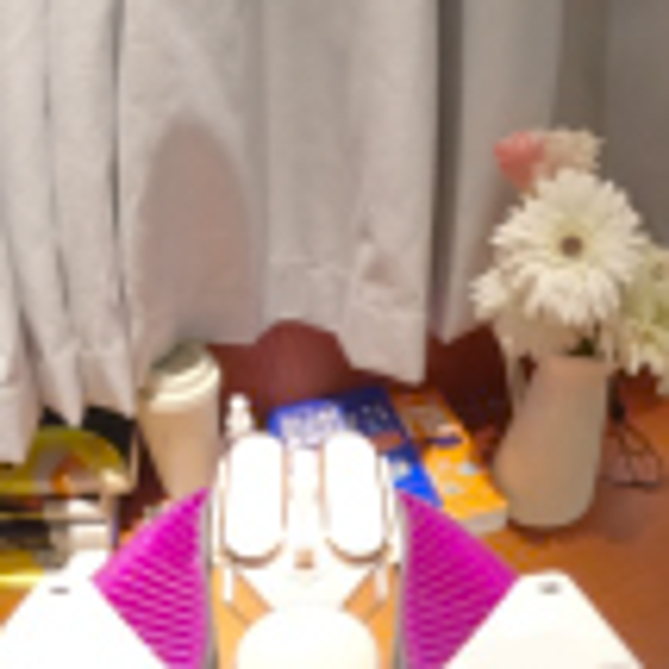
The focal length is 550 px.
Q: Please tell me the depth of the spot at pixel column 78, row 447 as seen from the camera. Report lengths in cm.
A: About 51.9 centimeters
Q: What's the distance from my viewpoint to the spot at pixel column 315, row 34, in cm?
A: About 44.5 centimeters
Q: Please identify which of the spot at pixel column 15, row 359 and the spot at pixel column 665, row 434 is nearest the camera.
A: The spot at pixel column 15, row 359
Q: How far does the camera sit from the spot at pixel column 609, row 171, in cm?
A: About 58.5 centimeters
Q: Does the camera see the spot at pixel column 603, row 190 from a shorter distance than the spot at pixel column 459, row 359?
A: Yes
